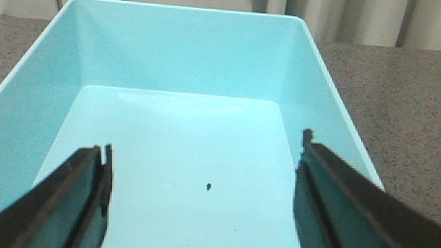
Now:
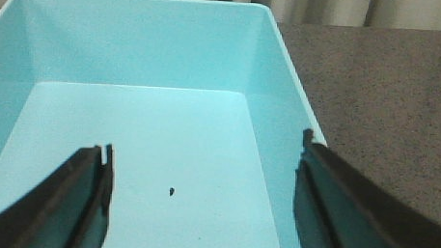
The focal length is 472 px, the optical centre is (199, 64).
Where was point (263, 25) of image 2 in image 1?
[298, 38]
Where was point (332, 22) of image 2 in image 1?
[364, 42]
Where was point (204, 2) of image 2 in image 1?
[242, 13]
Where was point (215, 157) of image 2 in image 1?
[250, 159]
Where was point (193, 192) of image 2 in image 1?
[229, 189]
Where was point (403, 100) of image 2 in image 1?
[435, 116]
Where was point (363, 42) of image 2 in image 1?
[395, 61]
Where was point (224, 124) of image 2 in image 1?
[258, 129]
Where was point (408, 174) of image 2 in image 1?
[440, 184]
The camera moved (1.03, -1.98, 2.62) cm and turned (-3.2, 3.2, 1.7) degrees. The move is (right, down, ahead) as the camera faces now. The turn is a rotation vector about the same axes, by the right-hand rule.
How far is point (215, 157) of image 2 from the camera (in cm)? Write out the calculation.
Same point in image 1: (250, 159)
Lens distortion: small
Corrected for the turn = (250, 159) rotated by (3.2, -3.2, -1.7) degrees = (225, 130)
Parallax in y = 130 - 157 = -27 px
Pixels from centre = 130 - 64 = 66 px
Depth = (focal length * move down - pixels from centre * move ahead) / parallax = (472 * (-1.98) - 66 * 2.62) / (-27) = (-934.56 - 172.92) / (-27) = -1107.48 / (-27) = 41.0 cm
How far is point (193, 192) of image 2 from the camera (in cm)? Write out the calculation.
Same point in image 1: (229, 189)
Lens distortion: small
Corrected for the turn = (229, 189) rotated by (3.2, -3.2, -1.7) degrees = (206, 160)
Parallax in y = 160 - 192 = -32 px
Pixels from centre = 160 - 64 = 96 px
Depth = (focal length * move down - pixels from centre * move ahead) / parallax = (472 * (-1.98) - 96 * 2.62) / (-32) = (-934.56 - 251.52) / (-32) = -1186.08 / (-32) = 37.1 cm
